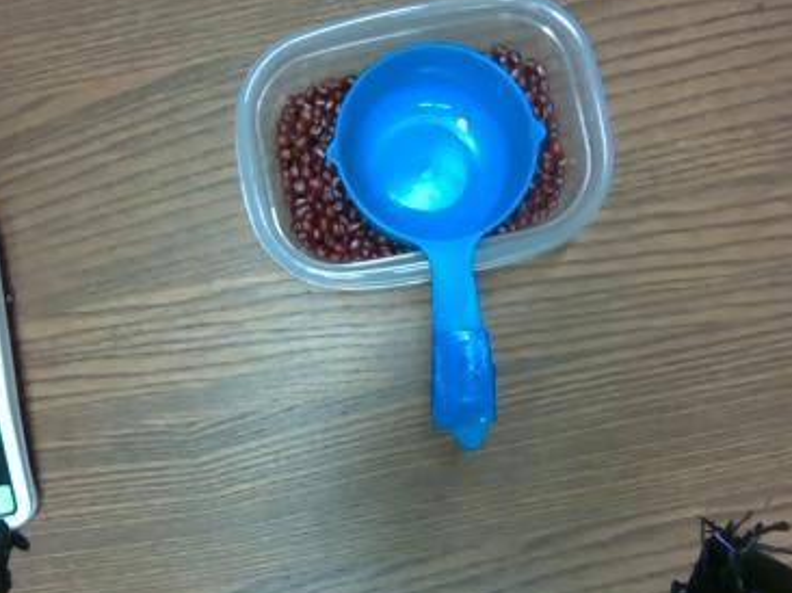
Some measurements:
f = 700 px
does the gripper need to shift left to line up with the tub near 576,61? nope
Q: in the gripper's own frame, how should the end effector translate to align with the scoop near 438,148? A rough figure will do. right by 4 cm, up by 0 cm
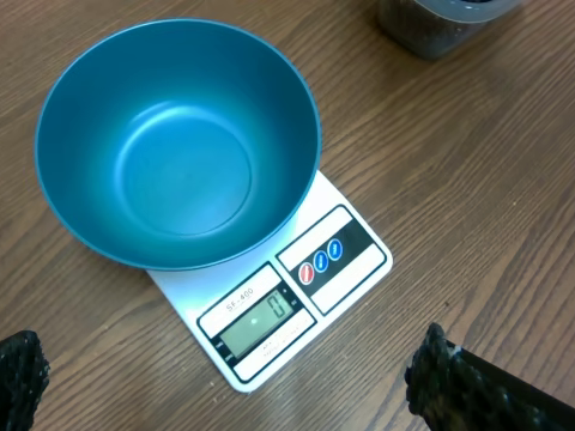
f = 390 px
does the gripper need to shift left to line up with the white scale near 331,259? nope
